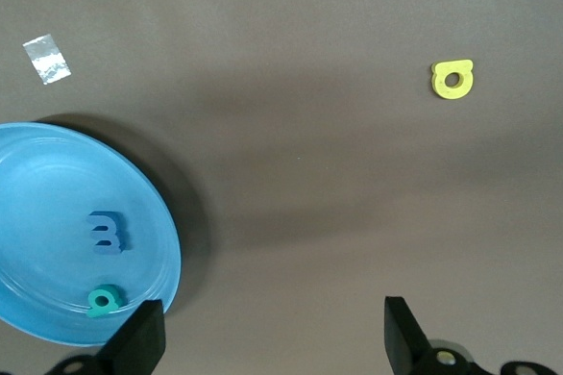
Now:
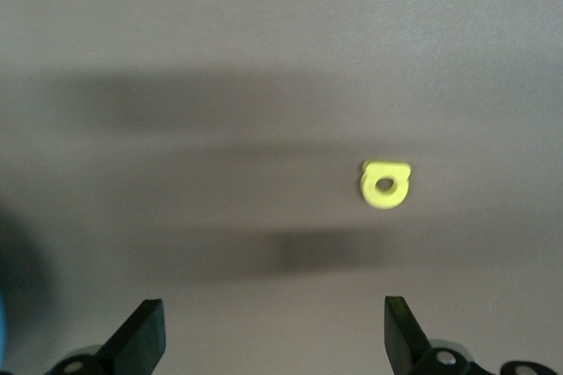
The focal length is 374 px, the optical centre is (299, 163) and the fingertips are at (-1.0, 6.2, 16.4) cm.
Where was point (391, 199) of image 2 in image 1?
[460, 90]
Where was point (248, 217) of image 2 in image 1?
[344, 125]
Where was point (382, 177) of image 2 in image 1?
[450, 73]
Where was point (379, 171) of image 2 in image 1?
[446, 68]
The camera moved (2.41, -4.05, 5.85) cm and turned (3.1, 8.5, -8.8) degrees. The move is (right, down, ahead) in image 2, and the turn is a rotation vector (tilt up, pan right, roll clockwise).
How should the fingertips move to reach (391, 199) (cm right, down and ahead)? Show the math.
Same point in image 1: (460, 90)
Lens distortion: small
With the camera's turn undone = (460, 90) rotated by (-3.1, -8.5, 8.8) degrees = (404, 134)
Disparity in y = 134 − 199 = -65 px
Pixels from centre = 134 − 163 = -29 px
Depth = (focal length × move down − pixels from centre × move ahead) / disparity = (374 × (-4.05) − (-29) × 5.85) / (-65) = (-1514.7 − (-169.65)) / (-65) = -1345.05 / (-65) = 20.7 cm
Right of the camera = (x − centre x) × depth / focal length = (391 − 299) × 20.7 / 374 = 5.1 cm
Down from the camera = (y − centre y) × depth / focal length = (199 − 163) × 20.7 / 374 = 2.0 cm
From the fingertips = (right, down, depth) − fingertips = (5.1, 2.0, 20.7) − (-1.0, 6.2, 16.4) = (6.1, -4.2, 4.3) cm
Between the fingers? no
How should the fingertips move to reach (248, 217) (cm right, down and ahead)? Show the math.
Same point in image 1: (344, 125)
Lens distortion: small
With the camera's turn undone = (344, 125) rotated by (-3.1, -8.5, 8.8) degrees = (292, 149)
Disparity in y = 149 − 217 = -68 px
Pixels from centre = 149 − 163 = -14 px
Depth = (focal length × move down − pixels from centre × move ahead) / disparity = (374 × (-4.05) − (-14) × 5.85) / (-68) = (-1514.7 − (-81.9)) / (-68) = -1432.8 / (-68) = 21.1 cm
Right of the camera = (x − centre x) × depth / focal length = (248 − 299) × 21.1 / 374 = -2.9 cm
Down from the camera = (y − centre y) × depth / focal length = (217 − 163) × 21.1 / 374 = 3.0 cm
From the fingertips = (right, down, depth) − fingertips = (-2.9, 3.0, 21.1) − (-1.0, 6.2, 16.4) = (-1.9, -3.2, 4.7) cm
Between the fingers? no
